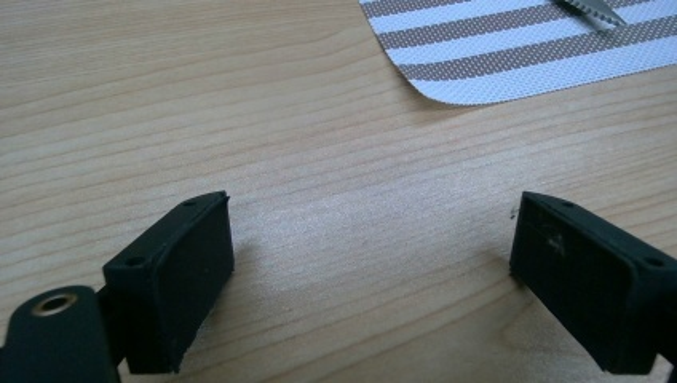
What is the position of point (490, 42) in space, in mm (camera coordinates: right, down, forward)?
(64, -64, 146)

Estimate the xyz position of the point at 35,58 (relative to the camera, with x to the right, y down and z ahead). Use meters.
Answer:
(-0.124, -0.055, 0.141)

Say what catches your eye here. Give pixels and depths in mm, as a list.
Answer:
- striped placemat (511, 55): 142 mm

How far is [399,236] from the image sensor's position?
106 millimetres

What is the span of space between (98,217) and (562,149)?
15.7 cm

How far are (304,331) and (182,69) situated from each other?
11.2 cm

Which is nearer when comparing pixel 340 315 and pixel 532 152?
pixel 340 315

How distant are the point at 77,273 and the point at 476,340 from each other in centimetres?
11.5

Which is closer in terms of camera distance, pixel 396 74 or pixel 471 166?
pixel 471 166

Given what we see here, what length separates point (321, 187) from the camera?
0.374ft

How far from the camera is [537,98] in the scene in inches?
5.20

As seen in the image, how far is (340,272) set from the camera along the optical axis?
3.98 inches

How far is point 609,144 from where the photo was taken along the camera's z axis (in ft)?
0.402

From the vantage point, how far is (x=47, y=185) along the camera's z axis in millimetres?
114

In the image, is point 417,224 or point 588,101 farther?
point 588,101

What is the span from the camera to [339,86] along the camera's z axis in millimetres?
134

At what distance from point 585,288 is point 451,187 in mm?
52

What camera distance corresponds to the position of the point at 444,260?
103 millimetres
